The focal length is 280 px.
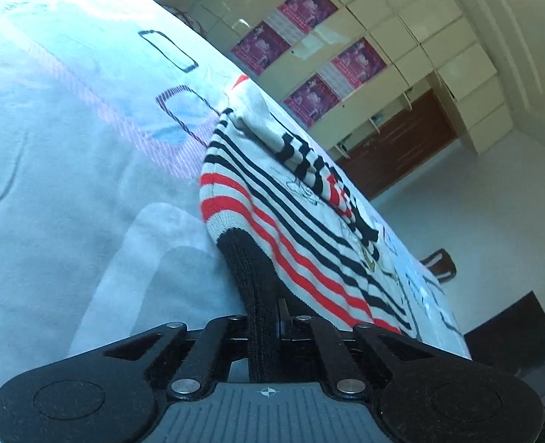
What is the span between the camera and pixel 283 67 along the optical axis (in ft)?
8.27

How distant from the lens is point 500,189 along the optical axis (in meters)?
2.40

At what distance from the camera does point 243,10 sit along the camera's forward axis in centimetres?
215.9

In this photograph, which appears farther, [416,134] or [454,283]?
[416,134]

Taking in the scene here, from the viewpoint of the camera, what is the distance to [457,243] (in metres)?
2.54

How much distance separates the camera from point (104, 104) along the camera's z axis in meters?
0.18

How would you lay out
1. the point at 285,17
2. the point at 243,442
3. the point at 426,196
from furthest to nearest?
the point at 426,196
the point at 285,17
the point at 243,442

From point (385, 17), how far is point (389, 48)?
352 millimetres

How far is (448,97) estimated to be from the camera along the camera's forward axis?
8.621 ft

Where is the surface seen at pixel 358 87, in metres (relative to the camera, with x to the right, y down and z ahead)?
(0.896, -1.401, 2.614)

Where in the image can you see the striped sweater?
(287, 218)

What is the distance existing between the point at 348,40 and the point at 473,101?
5.601 feet

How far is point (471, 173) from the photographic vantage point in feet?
9.45

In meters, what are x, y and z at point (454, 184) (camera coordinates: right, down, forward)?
(2.307, -0.508, 3.026)

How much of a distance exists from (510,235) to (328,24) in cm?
272.7

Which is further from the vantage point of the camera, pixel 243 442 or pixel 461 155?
pixel 461 155

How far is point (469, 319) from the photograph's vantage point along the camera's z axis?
77.26 inches

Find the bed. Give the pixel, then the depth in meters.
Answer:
(61,158), 0.128 meters

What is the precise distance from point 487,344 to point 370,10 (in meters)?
3.13
